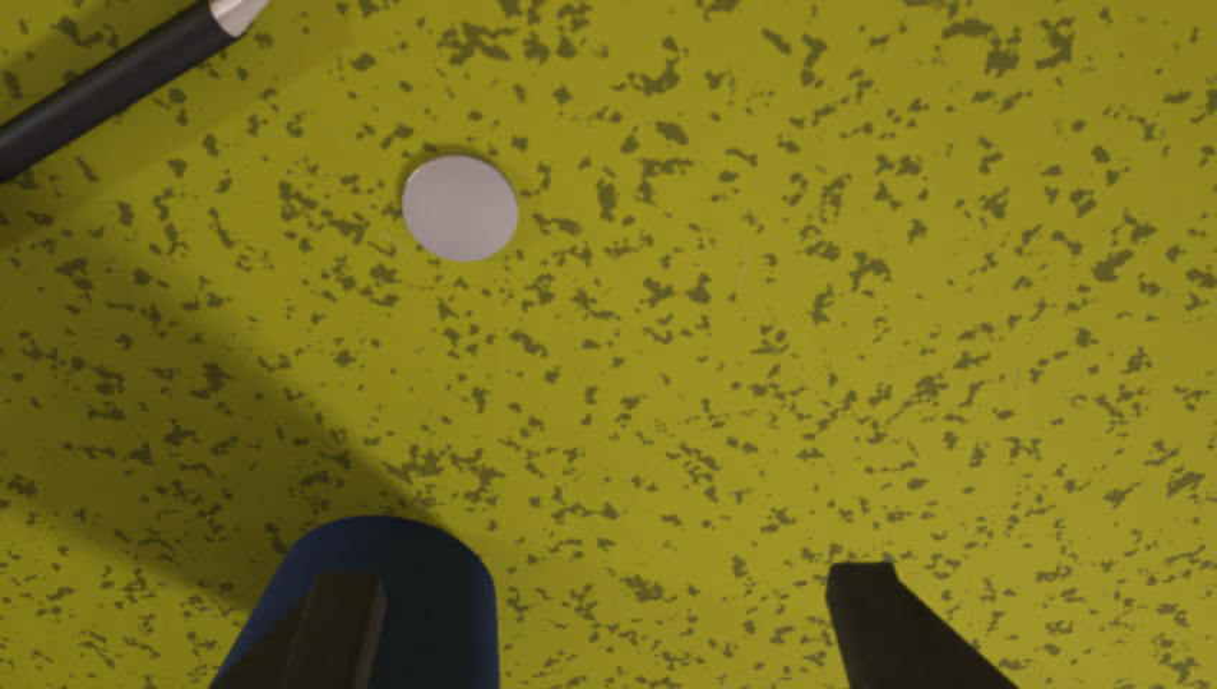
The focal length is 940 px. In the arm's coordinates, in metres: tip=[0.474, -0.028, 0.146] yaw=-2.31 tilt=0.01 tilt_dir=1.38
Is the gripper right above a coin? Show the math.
Coin: pixel (459, 207)
Where the gripper would land: (603, 283)
Error right in the image ≈ -0.028 m
Error up in the image ≈ 0.019 m
Image right, in the arm's axes = (cos(yaw), sin(yaw)) = (cos(-2.31), sin(-2.31)) = (-0.674, -0.739)
Image up, in the arm's axes = (-sin(yaw), cos(yaw)) = (0.739, -0.674)
Move = error right × image right + error up × image up = -0.028 × (-0.674, -0.739) + 0.019 × (0.739, -0.674) = (0.033, 0.008) m
New position = tip + move = (0.474, -0.028) + (0.033, 0.008) = (0.507, -0.020) m
Length of the move = √(0.033² + 0.008²) = 0.034 m
Lined up (within 0.02 m)? 0.034 ≥ 0.02, so no
